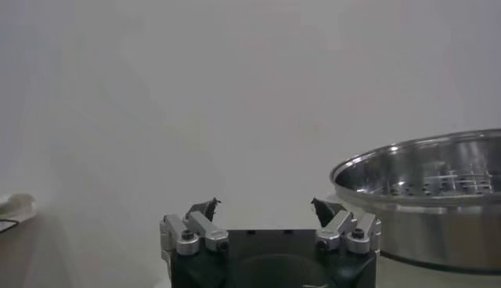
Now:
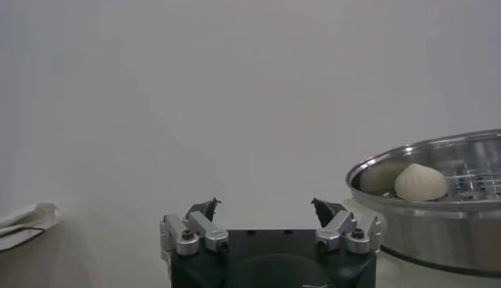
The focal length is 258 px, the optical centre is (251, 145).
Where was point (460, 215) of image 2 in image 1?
[440, 210]
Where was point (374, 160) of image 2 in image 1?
[359, 159]
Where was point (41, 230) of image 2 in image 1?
[15, 222]
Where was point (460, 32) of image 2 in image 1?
[448, 36]
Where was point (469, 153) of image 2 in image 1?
[452, 153]
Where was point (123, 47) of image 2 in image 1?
[109, 36]
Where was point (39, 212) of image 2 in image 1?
[14, 203]
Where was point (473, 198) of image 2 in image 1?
[453, 194]
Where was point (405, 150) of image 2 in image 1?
[391, 149]
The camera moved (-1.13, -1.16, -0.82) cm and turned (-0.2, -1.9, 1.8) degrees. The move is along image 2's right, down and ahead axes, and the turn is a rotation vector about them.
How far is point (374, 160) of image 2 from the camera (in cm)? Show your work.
In image 1: (359, 159)
Lens distortion: small
With the camera's turn undone = (359, 159) rotated by (0.2, 1.9, -1.8) degrees = (370, 155)
Shift in y = 155 − 160 = -5 px, too small to triangulate
Estimated depth ≈ 45.5 cm
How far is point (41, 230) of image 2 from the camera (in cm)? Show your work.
In image 1: (15, 222)
Lens distortion: small
With the camera's turn undone = (15, 222) rotated by (0.2, 1.9, -1.8) degrees = (33, 226)
Shift in x = 33 − 41 = -8 px, too small to triangulate
Estimated depth ≈ 57.5 cm
